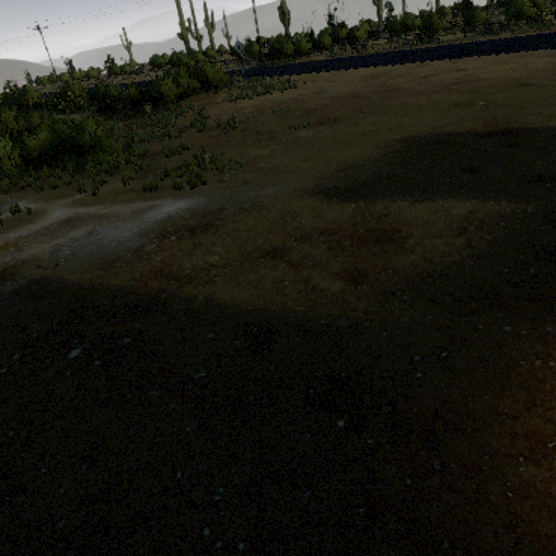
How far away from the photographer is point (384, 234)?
8349 mm

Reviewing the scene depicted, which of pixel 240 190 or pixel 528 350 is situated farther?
pixel 240 190

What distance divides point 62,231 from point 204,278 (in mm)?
5972

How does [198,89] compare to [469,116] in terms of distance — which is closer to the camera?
[469,116]

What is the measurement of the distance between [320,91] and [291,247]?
1902 cm

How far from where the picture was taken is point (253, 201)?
11.3 meters

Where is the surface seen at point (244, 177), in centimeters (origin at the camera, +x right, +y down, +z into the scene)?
(-89, -272, 1364)

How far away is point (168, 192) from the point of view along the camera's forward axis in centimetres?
1380

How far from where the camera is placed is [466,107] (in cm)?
1643

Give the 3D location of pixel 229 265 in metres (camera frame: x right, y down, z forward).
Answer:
(-0.82, -0.18, 8.37)

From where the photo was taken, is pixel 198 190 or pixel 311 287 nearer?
pixel 311 287

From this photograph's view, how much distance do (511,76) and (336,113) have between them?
23.3 feet

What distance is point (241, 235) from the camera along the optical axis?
31.2ft

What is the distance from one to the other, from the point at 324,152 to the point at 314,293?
845 cm

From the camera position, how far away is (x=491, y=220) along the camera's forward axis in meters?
7.95

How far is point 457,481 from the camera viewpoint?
3.56 m

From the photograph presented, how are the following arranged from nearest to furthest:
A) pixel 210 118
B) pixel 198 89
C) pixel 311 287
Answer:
pixel 311 287
pixel 210 118
pixel 198 89

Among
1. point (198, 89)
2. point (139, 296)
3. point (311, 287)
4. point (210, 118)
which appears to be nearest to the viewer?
point (311, 287)

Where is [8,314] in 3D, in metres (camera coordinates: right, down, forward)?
(-4.50, 0.63, 8.15)

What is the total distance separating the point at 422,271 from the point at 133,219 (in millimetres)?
7682

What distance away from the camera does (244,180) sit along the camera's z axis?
13.4m

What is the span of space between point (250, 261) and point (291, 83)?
23.5 m

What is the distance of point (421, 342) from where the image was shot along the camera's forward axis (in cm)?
529
